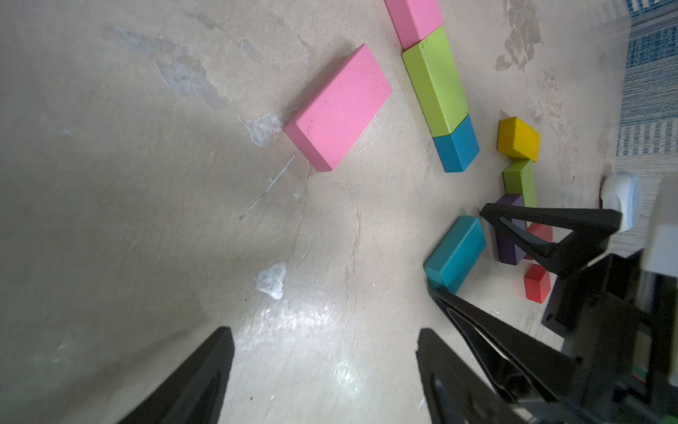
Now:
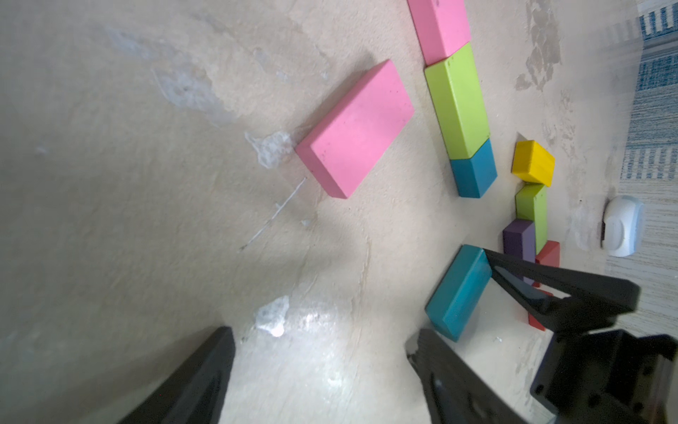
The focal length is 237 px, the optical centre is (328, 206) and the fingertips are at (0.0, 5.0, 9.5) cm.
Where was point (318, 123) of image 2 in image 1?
[303, 105]
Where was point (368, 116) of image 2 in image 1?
[348, 95]
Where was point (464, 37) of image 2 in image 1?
[436, 21]
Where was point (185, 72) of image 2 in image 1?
[182, 63]
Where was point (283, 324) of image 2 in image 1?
[281, 288]
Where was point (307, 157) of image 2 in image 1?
[293, 133]
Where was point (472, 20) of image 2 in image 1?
[446, 6]
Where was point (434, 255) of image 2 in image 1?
[423, 228]
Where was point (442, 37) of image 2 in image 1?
[415, 21]
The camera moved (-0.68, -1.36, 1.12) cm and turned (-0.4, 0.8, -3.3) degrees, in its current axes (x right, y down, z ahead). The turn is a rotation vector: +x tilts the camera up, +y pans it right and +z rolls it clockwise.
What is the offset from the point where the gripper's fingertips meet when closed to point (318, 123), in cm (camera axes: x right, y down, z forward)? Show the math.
Same point in image 1: (303, 105)
Lens distortion: small
Without the rotation = (303, 105) rotated by (0.4, -0.8, 3.3) degrees = (306, 102)
Shift in y = 102 - 123 = -21 px
Pixels from centre = 102 - 206 = -104 px
Depth = (focal length * move down - pixels from centre * move ahead) / shift = (237 * (-1.36) - (-104) * 1.12) / (-21) = (-322.32 - (-116.48)) / (-21) = -205.84 / (-21) = 9.8 cm
Right of the camera ≈ -0.4 cm
Down from the camera ≈ -3.2 cm
Offset = (right, down, depth) - fingertips = (-0.4, -3.2, 9.8) - (0.0, 5.0, 9.5) = (-0.4, -8.2, 0.3) cm
Between the fingers? no
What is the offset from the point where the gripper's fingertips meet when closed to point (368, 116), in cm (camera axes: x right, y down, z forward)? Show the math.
Same point in image 1: (348, 95)
Lens distortion: small, but non-square pixels can throw off triangulation
Estimated depth ≈ 10.3 cm
Right of the camera ≈ 1.8 cm
Down from the camera ≈ -3.7 cm
Offset = (right, down, depth) - fingertips = (1.8, -3.7, 10.3) - (0.0, 5.0, 9.5) = (1.8, -8.7, 0.8) cm
Between the fingers? no
